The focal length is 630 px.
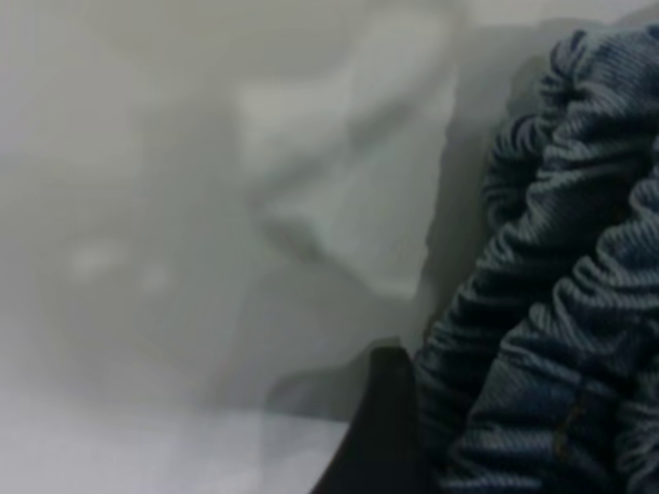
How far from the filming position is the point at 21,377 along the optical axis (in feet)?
0.413

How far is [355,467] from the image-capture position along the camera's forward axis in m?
0.086

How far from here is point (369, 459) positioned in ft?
0.289

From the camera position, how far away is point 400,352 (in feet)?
0.400

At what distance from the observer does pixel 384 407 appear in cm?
10.3

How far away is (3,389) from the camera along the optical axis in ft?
0.409

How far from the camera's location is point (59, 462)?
13.3cm

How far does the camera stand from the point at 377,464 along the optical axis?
0.087 metres

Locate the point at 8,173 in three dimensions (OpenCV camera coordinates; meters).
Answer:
(-0.060, -0.015, 0.116)

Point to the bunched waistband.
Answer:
(556, 308)

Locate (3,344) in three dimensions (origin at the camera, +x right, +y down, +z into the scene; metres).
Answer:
(-0.064, 0.017, 0.123)
